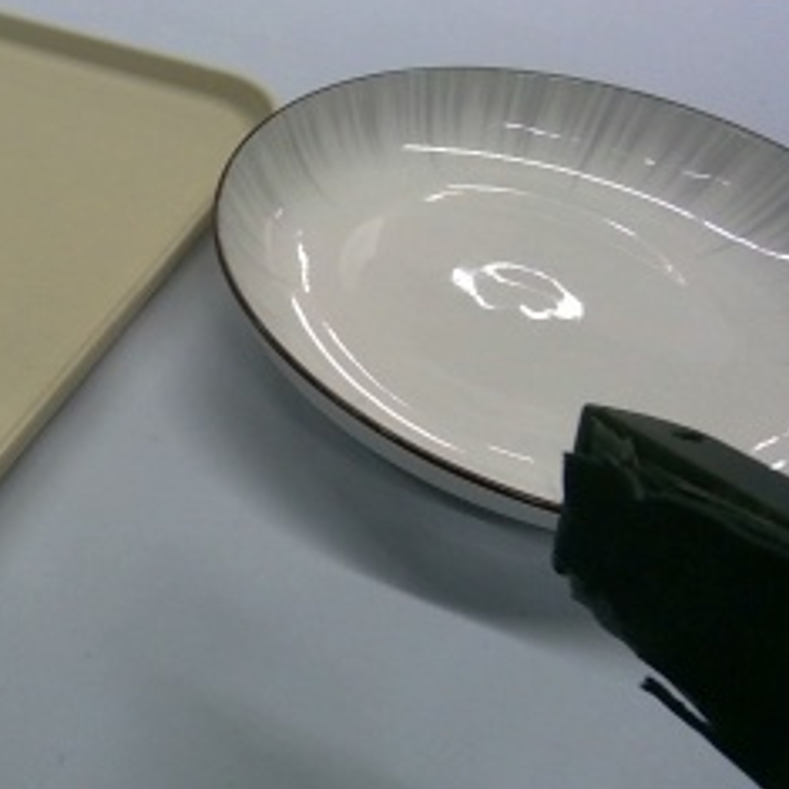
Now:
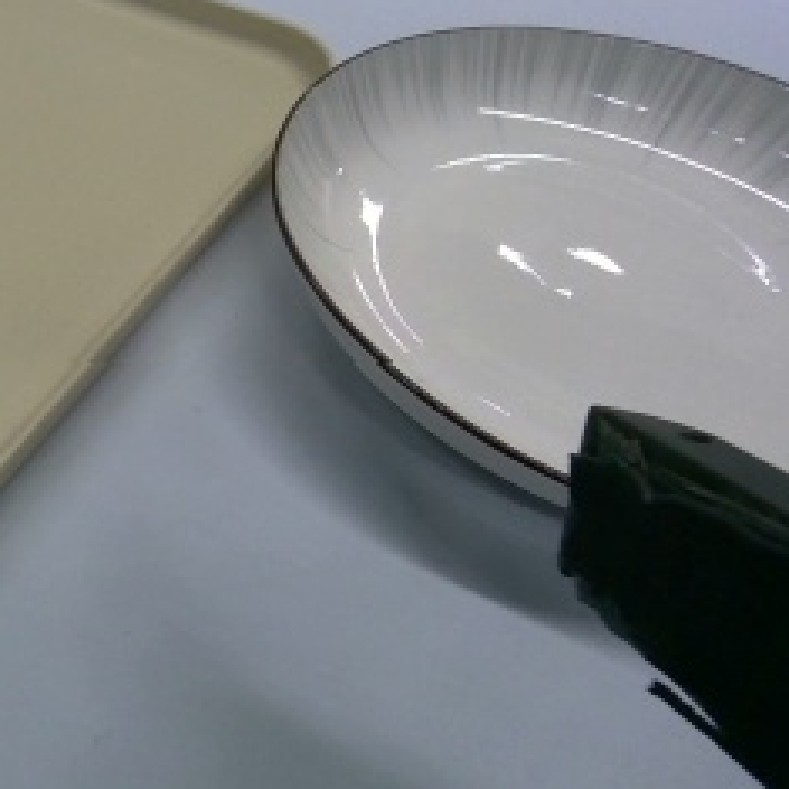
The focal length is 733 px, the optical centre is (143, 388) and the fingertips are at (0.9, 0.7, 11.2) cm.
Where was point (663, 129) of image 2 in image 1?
[586, 156]
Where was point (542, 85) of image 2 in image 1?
[471, 121]
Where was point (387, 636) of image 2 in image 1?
[356, 652]
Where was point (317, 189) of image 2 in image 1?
[260, 229]
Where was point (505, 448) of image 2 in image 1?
[455, 468]
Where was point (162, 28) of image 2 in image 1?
[112, 82]
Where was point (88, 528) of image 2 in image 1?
[53, 557]
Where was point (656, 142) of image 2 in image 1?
[581, 168]
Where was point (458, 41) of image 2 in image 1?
[389, 84]
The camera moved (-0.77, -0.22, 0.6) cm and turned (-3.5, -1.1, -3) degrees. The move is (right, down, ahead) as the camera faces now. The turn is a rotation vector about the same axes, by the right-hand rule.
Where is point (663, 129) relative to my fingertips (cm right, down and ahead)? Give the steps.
Match in image 1: (586, 156)
Lens distortion: small
Corrected for the turn = (586, 156) rotated by (3.5, 1.1, 3) degrees = (628, 127)
Disparity in x = 628 - 663 = -35 px
Pixels from centre = 628 - 143 = 485 px
Depth = (focal length × move right - pixels from centre × move ahead) / disparity = (733 × (-0.77) - 485 × 0.6) / (-35) = (-564.41 - 291) / (-35) = -855.41 / (-35) = 24.4 cm
Right of the camera ≈ 17.5 cm
Down from the camera ≈ -8.7 cm
From the fingertips = (right, down, depth) - fingertips = (17.5, -8.7, 24.4) - (0.9, 0.7, 11.2) = (16.6, -9.4, 13.2) cm
Would the fingertips close on that exact spot? no
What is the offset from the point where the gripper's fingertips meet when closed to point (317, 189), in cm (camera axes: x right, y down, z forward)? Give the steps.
Match in image 1: (260, 229)
Lens distortion: small
Corrected for the turn = (260, 229) rotated by (3.5, 1.1, 3) degrees = (286, 188)
Disparity in x = 286 - 317 = -31 px
Pixels from centre = 286 - 143 = 143 px
Depth = (focal length × move right - pixels from centre × move ahead) / disparity = (733 × (-0.77) - 143 × 0.6) / (-31) = (-564.41 - 85.8) / (-31) = -650.21 / (-31) = 21.0 cm
Right of the camera = (x - centre x) × depth / focal length = (317 - 143) × 21.0 / 733 = 5.0 cm
Down from the camera = (y - centre y) × depth / focal length = (189 - 388) × 21.0 / 733 = -5.7 cm
From the fingertips = (right, down, depth) - fingertips = (5.0, -5.7, 21.0) - (0.9, 0.7, 11.2) = (4.1, -6.4, 9.8) cm
Would the fingertips close on that exact spot? no
